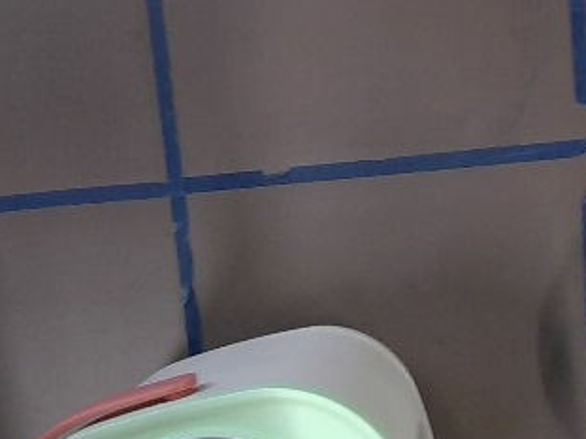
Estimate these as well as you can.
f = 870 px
More than 70 cm between the camera and the spot at [353, 121]? Reply YES or NO.
NO.
How far is the spot at [509, 170] from me, looking through this camera?
Around 49.5 cm.
how far away is the spot at [579, 347] from the spot at [404, 272]
Around 11.3 cm.
How far off is the spot at [483, 4] from whoever took this picture?
Around 48.6 cm.
